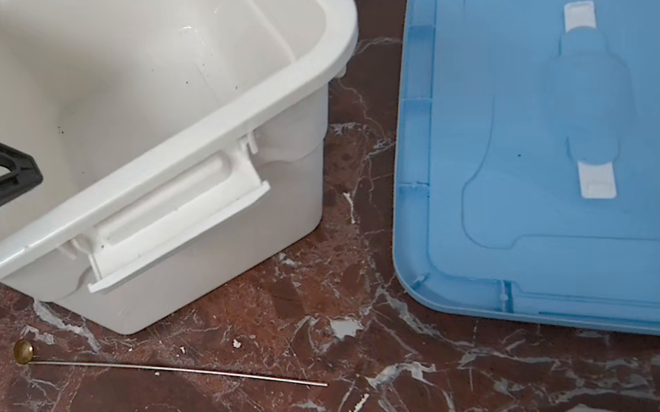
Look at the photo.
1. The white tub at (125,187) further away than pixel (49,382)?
no
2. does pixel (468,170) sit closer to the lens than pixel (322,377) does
no
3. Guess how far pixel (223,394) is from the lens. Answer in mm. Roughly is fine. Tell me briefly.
About 314 millimetres from the camera.
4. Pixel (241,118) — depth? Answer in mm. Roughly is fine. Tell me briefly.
209 millimetres or so.
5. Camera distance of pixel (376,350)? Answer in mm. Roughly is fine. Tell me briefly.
Approximately 326 millimetres.
